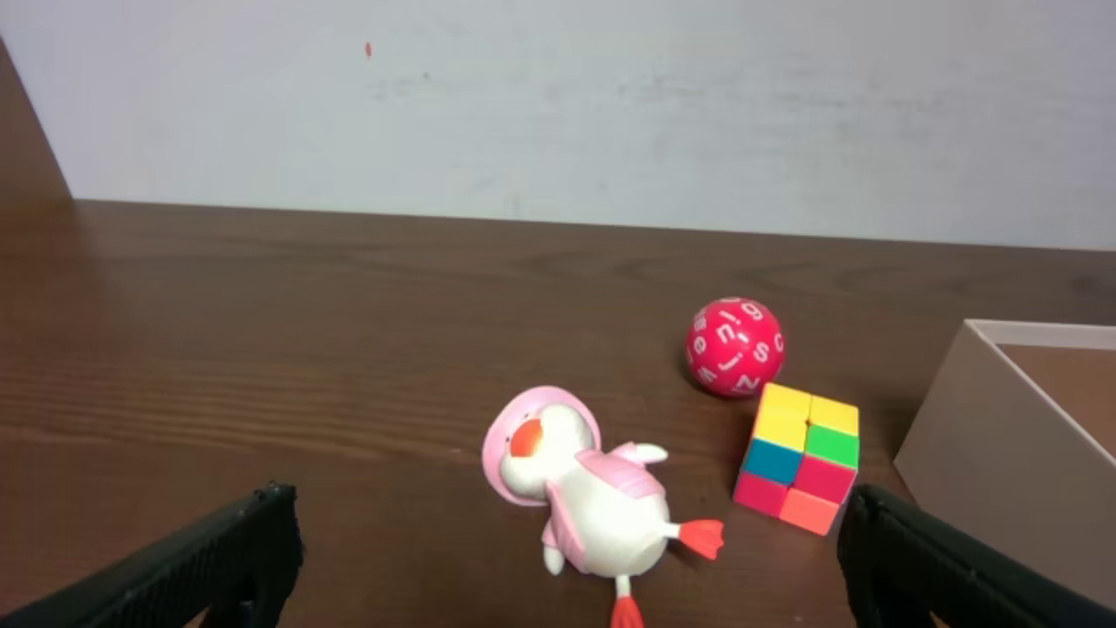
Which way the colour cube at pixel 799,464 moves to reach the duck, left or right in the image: left.
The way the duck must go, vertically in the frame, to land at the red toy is up.
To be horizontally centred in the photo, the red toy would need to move left.
